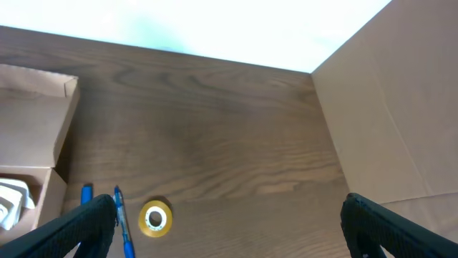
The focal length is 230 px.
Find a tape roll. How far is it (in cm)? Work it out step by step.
Location: (153, 230)
Opposite edges: (139, 213), (171, 224)
Apparent span = √((171 − 139)² + (224 − 213)²) = 34 px
Physical span ≈ 5.5 cm
Depth = focal length × physical span ÷ apparent span = 230 × 5.5 ÷ 34 = 37.2 cm
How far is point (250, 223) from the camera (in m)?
0.457
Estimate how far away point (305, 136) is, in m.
0.614
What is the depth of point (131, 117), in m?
0.455
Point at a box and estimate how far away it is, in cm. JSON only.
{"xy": [39, 92], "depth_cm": 34.9}
